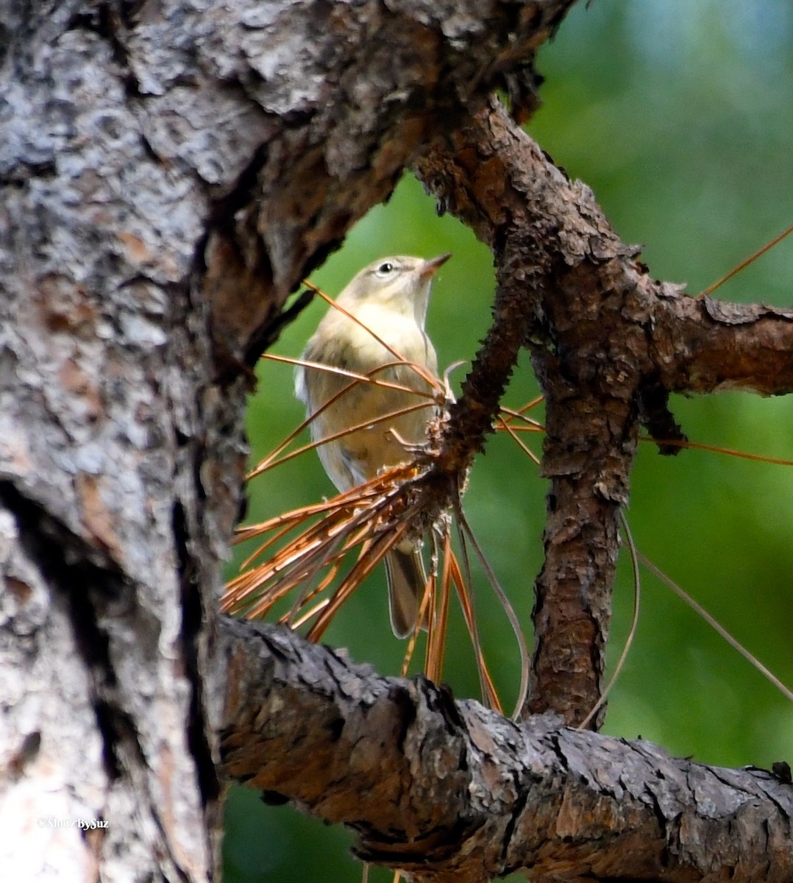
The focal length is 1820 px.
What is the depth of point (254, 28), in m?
0.34
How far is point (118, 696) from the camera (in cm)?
31.1
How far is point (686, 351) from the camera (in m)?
0.44
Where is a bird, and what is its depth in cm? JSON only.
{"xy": [361, 402], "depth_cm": 65.1}
